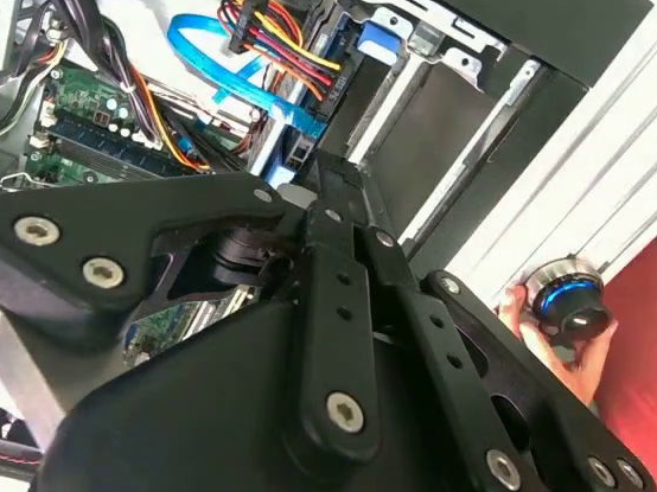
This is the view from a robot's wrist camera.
- For my lab report, what is the width of the round knob? Answer in mm. Answer in JSON.
- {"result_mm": 65}
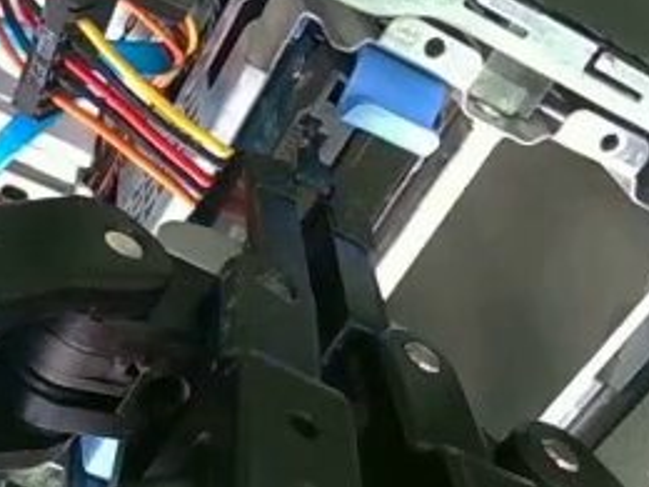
- For my lab report, what is the width of the blue bracket? Answer in mm. Answer in JSON.
- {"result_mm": 17}
